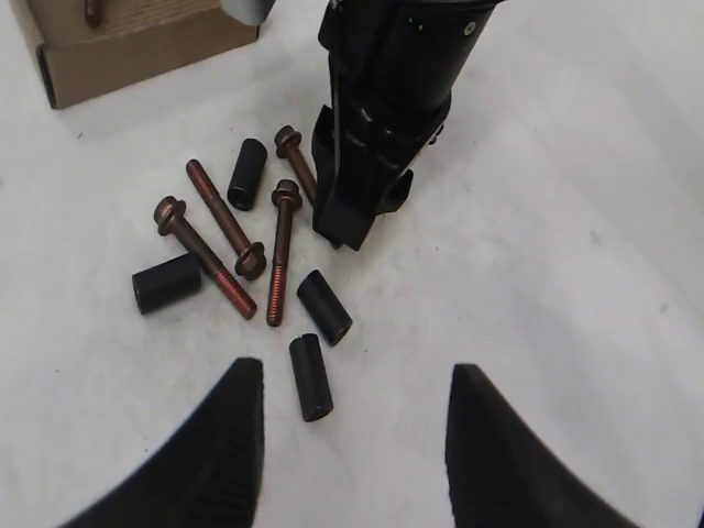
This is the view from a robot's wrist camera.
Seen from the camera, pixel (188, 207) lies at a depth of 0.301 m.
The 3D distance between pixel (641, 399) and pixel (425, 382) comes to 0.133 m.
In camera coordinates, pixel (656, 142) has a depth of 0.432 m.
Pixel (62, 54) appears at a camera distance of 0.277 m.
